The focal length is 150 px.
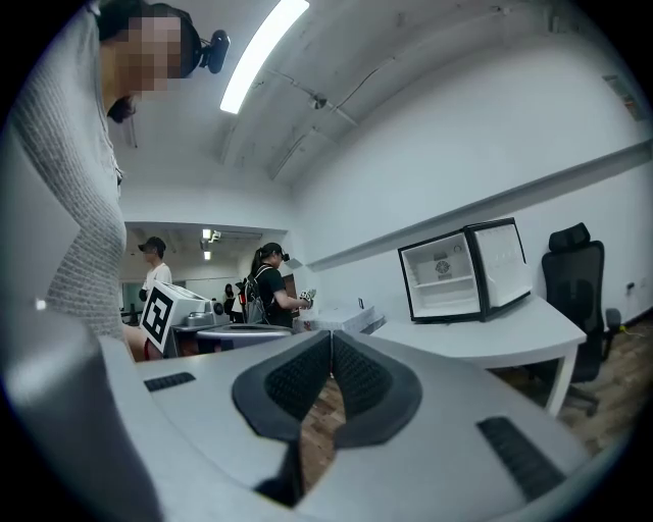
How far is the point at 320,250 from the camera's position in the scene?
7.635 feet

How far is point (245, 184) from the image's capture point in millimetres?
2305

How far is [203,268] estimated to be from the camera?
181.91 inches

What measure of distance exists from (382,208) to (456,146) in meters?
0.953

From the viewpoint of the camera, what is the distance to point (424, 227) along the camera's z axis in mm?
1334

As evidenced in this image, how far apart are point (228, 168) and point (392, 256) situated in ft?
9.491

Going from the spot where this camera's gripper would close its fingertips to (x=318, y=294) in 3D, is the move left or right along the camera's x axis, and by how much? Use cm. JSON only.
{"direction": "left", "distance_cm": 18.2}

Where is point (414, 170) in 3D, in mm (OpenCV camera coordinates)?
(825, -850, 1278)

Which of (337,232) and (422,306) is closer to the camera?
(422,306)

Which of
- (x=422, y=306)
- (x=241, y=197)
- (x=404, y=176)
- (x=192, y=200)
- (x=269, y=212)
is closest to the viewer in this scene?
(x=422, y=306)

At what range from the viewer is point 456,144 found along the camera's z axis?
94.9cm

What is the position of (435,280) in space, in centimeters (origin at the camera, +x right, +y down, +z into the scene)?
(72.3, 15.8, 93.8)

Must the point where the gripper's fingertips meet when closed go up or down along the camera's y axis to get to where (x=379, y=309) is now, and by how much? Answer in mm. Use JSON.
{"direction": "down", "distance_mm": 555}

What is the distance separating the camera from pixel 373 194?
163.4cm

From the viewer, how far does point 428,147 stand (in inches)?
45.14

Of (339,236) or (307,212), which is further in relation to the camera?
(307,212)

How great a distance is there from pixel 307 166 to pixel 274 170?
614mm

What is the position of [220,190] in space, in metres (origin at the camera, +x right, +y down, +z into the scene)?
(-1.700, -1.058, 2.004)

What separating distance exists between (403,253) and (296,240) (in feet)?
6.857

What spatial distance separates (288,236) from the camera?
2.733 metres

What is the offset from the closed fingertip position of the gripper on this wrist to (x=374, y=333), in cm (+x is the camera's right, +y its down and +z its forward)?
(29.2, 43.1, 79.7)

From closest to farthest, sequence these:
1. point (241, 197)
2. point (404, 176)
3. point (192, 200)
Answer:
1. point (404, 176)
2. point (192, 200)
3. point (241, 197)

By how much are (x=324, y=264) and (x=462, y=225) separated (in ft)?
6.127

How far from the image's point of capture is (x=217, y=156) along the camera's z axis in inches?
79.43

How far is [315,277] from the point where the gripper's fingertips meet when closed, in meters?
2.545

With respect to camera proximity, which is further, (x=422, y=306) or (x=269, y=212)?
(x=269, y=212)

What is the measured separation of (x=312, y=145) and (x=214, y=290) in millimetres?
5513
